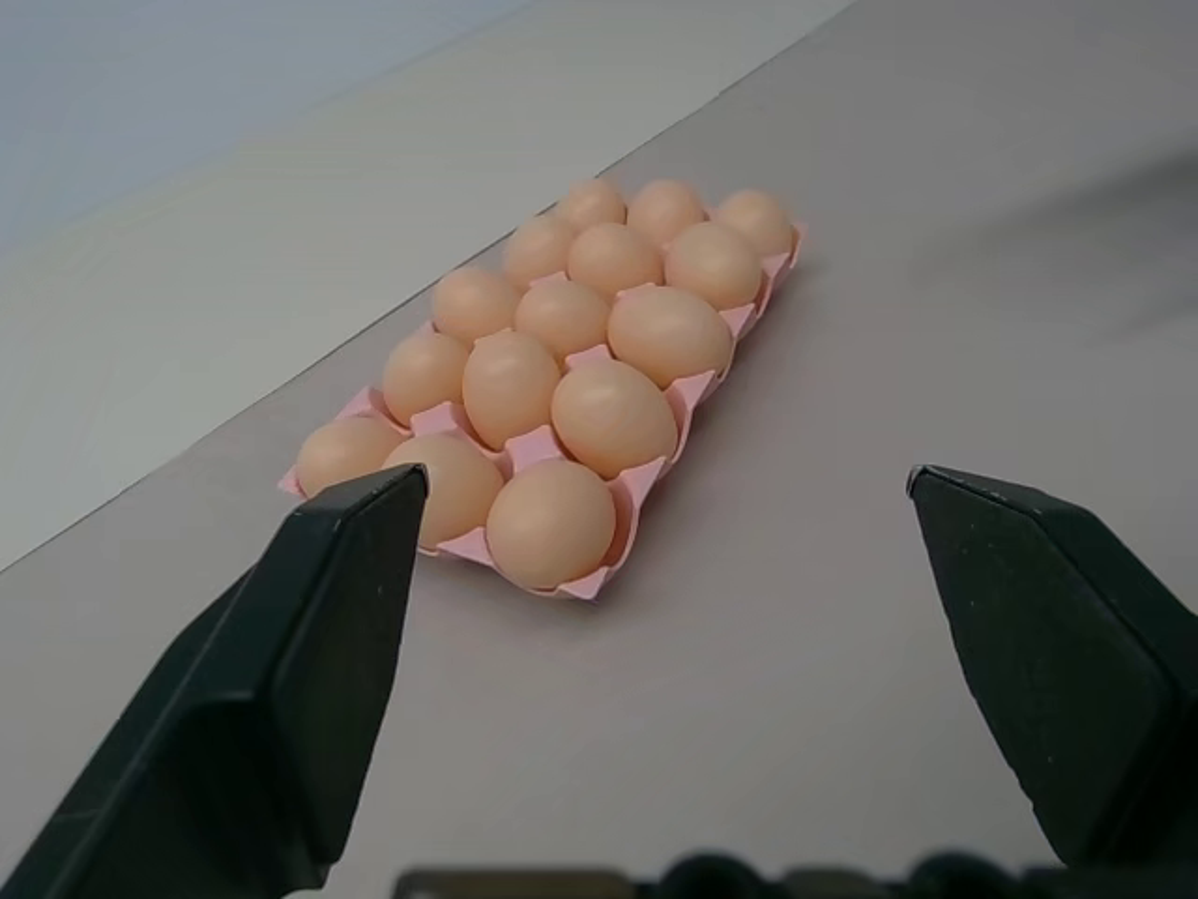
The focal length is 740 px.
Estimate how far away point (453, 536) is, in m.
0.237
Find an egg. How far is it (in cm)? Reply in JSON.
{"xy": [551, 523], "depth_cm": 22.2}
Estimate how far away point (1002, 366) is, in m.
0.289
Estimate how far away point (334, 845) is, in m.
0.070
